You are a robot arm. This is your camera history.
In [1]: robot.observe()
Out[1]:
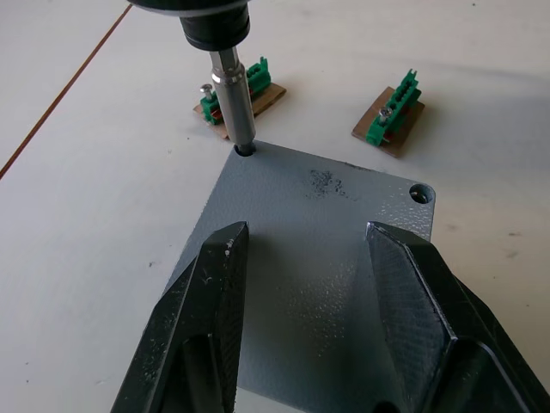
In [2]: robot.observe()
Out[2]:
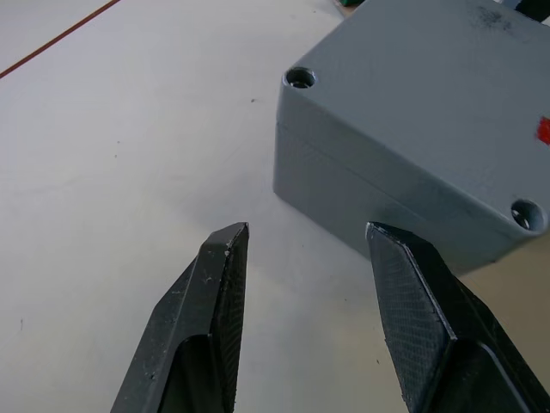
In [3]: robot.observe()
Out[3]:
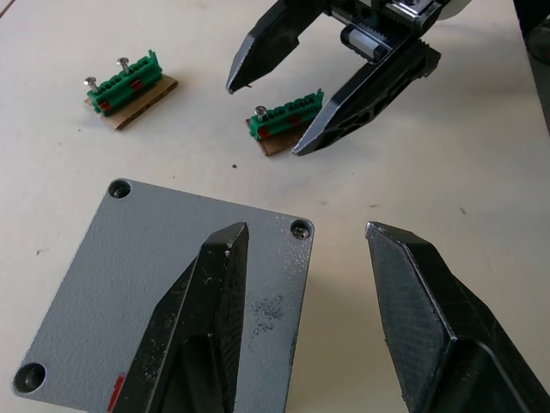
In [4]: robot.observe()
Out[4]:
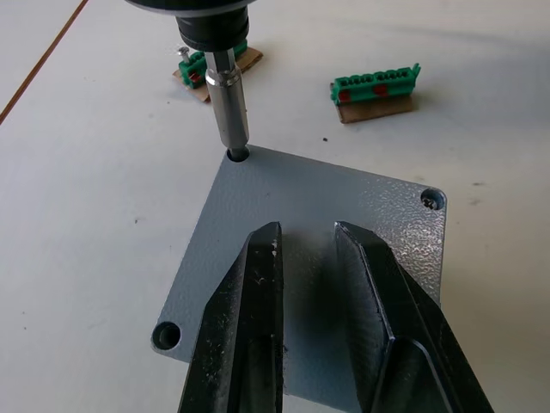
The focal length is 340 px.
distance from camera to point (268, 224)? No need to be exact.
95 mm
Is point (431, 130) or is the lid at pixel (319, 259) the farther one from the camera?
point (431, 130)
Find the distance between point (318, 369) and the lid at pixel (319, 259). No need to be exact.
29 mm
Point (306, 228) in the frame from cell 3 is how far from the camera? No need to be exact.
125 mm
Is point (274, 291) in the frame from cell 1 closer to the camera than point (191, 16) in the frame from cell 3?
yes
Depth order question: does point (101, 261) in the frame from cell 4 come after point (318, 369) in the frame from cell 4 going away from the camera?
yes
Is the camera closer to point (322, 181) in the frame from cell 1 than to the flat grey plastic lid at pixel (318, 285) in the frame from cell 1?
no
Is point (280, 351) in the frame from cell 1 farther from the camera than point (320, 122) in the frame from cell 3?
no
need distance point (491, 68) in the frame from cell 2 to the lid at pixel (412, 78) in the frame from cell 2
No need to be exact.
26 mm
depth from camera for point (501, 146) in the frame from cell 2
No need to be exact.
82 mm
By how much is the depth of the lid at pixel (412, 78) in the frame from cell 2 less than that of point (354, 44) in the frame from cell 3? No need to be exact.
72 mm
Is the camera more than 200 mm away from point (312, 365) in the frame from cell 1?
no
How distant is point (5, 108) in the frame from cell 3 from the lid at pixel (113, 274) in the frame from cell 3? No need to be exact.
161 mm
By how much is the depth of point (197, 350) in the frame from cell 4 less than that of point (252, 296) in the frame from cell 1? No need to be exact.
29 mm
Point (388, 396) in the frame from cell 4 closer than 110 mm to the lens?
yes
